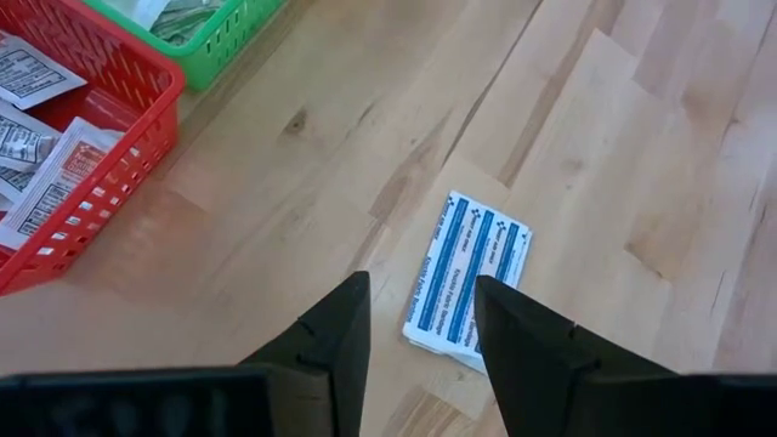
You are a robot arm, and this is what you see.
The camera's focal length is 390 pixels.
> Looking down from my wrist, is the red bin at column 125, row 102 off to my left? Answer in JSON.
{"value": true}
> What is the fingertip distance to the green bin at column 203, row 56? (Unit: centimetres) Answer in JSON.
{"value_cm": 15}
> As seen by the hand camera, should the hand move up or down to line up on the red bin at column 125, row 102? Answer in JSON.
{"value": "up"}
